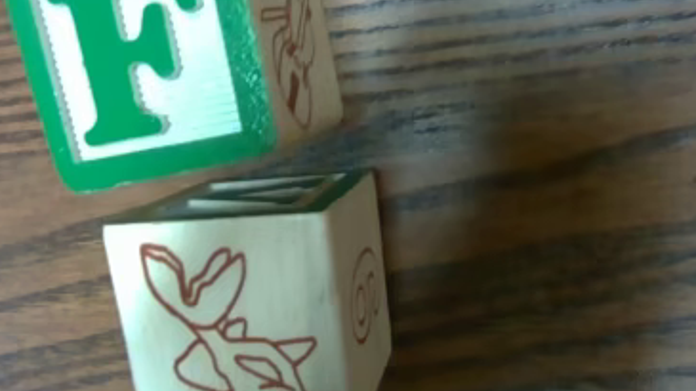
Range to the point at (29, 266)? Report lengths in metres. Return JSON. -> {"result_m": 0.118}
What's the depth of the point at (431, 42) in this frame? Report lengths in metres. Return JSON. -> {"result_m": 0.092}
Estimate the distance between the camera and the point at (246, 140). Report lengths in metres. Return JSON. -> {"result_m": 0.069}
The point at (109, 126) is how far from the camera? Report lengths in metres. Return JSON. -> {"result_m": 0.073}
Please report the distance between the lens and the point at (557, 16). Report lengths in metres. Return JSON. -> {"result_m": 0.088}
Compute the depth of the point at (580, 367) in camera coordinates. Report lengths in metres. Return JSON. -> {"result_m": 0.097}
